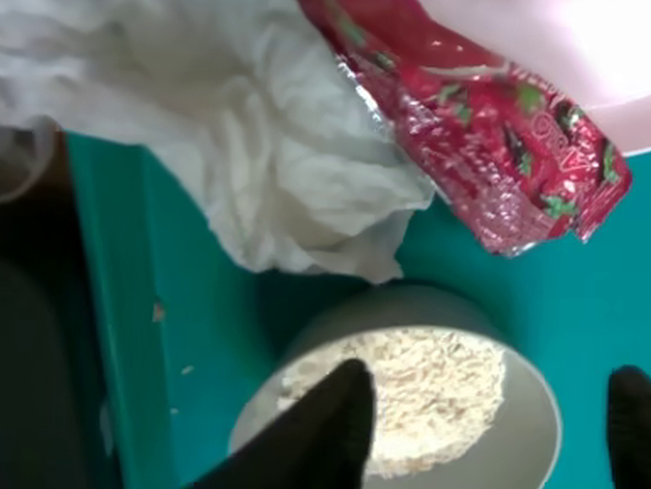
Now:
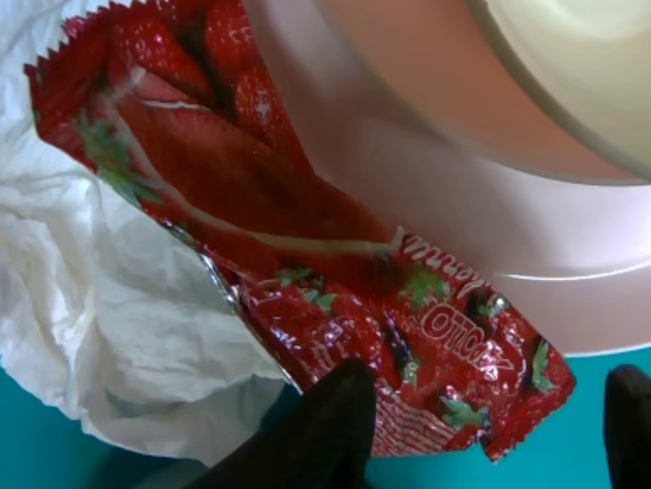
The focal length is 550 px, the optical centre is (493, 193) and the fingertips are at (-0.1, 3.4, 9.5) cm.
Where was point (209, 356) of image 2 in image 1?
[360, 198]
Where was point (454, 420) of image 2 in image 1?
[553, 212]
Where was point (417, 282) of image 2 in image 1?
[525, 94]
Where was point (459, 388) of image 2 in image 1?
[554, 186]
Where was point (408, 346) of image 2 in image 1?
[523, 145]
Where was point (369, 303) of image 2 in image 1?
[495, 113]
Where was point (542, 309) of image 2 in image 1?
[601, 122]
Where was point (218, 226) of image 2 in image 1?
[400, 59]
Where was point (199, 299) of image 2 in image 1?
[349, 152]
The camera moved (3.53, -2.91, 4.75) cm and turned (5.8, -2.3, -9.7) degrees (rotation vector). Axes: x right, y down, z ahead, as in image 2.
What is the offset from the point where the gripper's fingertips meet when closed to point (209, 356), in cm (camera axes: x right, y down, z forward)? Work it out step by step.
In image 1: (360, 198)
Lens distortion: small
Without the rotation = (360, 198) rotated by (-5.8, 2.3, 9.7) degrees = (379, 233)
Parallax in x = 379 - 209 = 170 px
Pixels from centre = 379 - 493 = -114 px
Depth = (focal length * move right - pixels from centre * move ahead) / parallax = (550 * 3.53 - (-114) * 4.75) / 170 = (1941.5 - (-541.5)) / 170 = 2483 / 170 = 14.6 cm
Right of the camera = (x - centre x) * depth / focal length = (209 - 493) * 14.6 / 550 = -7.5 cm
Down from the camera = (y - centre y) * depth / focal length = (356 - 193) * 14.6 / 550 = 4.3 cm
From the fingertips = (right, down, depth) - fingertips = (-7.5, 4.3, 14.6) - (-0.1, 3.4, 9.5) = (-7.4, 0.9, 5.1) cm
Would closing now pinch that exact spot? no
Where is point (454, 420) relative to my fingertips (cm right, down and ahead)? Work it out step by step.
In image 1: (553, 212)
Lens distortion: small
Without the rotation = (553, 212) rotated by (-5.8, 2.3, 9.7) degrees = (567, 280)
Parallax in y = 280 - 420 = -140 px
Pixels from centre = 280 - 193 = 87 px
Depth = (focal length * move down - pixels from centre * move ahead) / parallax = (550 * (-2.91) - 87 * 4.75) / (-140) = (-1600.5 - 413.25) / (-140) = -2013.75 / (-140) = 14.4 cm
Right of the camera = (x - centre x) * depth / focal length = (454 - 493) * 14.4 / 550 = -1.0 cm
Down from the camera = (y - centre y) * depth / focal length = (420 - 193) * 14.4 / 550 = 5.9 cm
From the fingertips = (right, down, depth) - fingertips = (-1.0, 5.9, 14.4) - (-0.1, 3.4, 9.5) = (-0.9, 2.5, 4.9) cm
Would closing now pinch that exact spot? no
